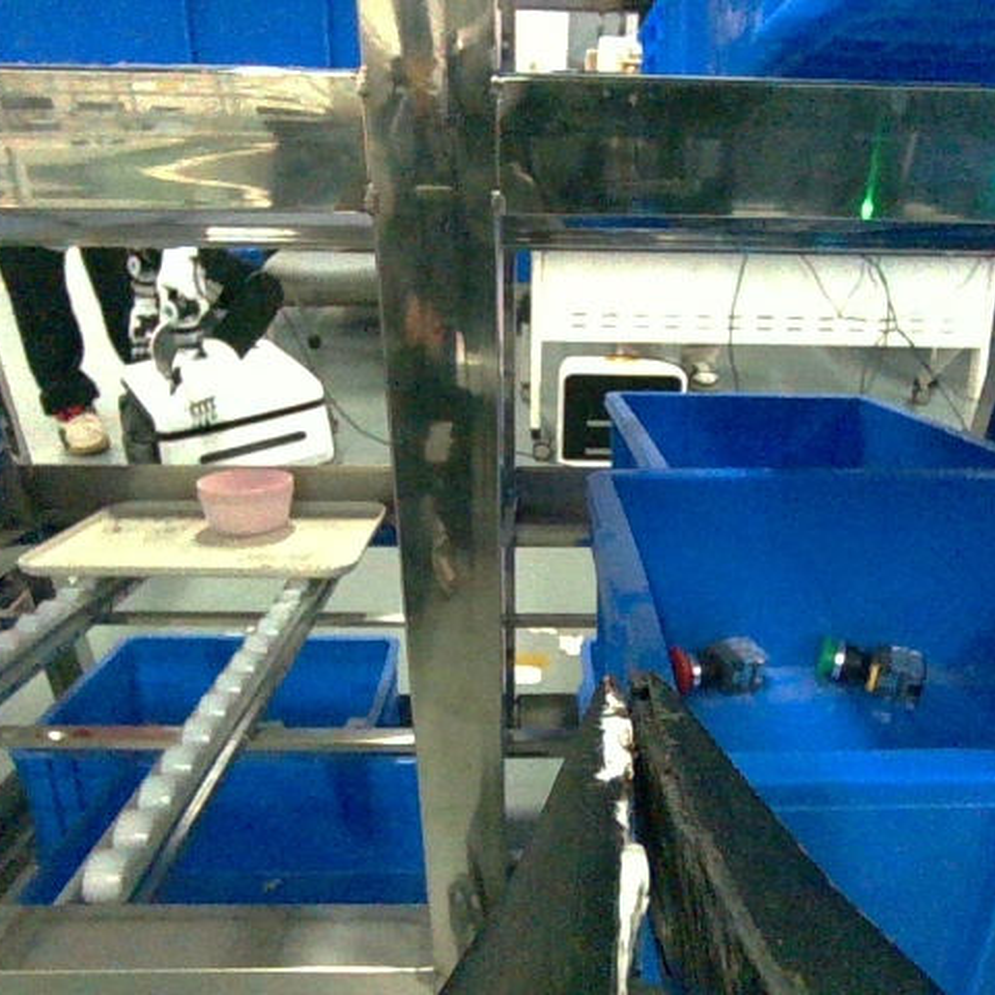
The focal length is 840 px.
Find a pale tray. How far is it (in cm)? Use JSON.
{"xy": [100, 552], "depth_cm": 94.5}
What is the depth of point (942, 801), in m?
0.305
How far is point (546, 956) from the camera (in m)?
0.061
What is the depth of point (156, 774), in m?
0.574
